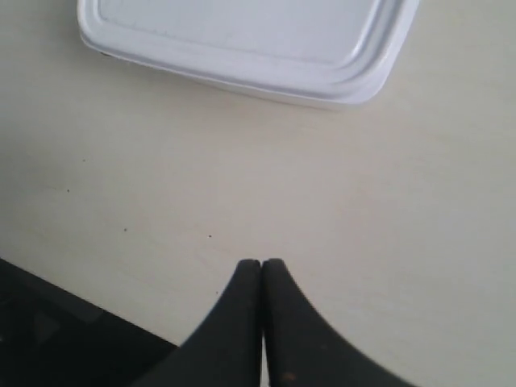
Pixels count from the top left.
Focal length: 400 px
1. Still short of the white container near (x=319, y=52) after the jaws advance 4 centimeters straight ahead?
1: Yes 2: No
1
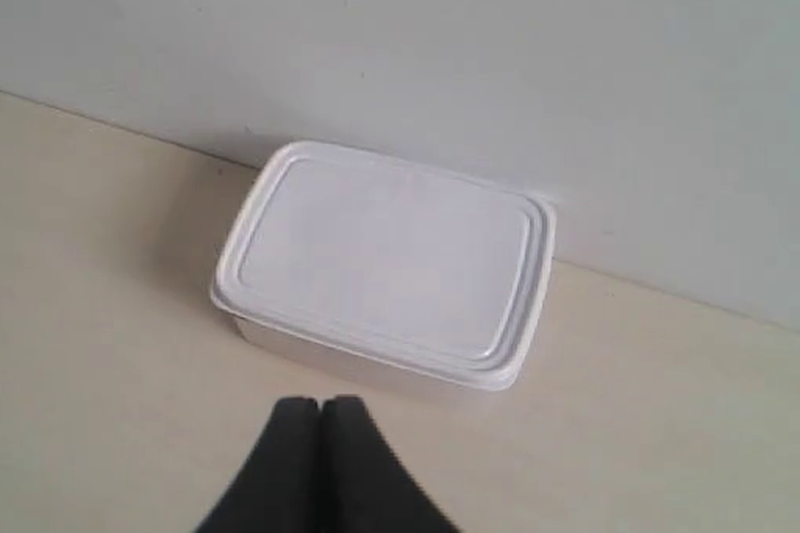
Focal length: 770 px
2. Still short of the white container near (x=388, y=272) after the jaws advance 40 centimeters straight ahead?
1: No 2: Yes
1
